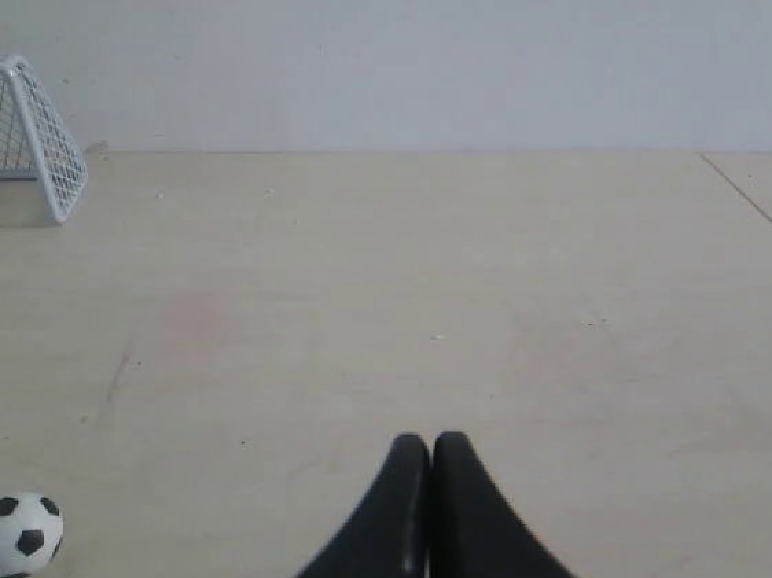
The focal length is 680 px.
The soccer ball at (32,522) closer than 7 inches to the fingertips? no
